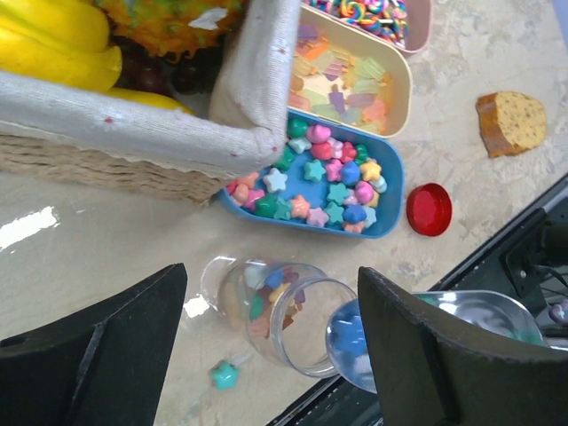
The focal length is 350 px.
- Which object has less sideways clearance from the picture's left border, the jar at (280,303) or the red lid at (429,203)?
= the jar
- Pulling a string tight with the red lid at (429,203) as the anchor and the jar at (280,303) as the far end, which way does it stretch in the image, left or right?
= left
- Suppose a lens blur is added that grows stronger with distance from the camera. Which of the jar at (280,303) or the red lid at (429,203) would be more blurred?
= the red lid
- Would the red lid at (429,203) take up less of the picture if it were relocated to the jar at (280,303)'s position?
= no
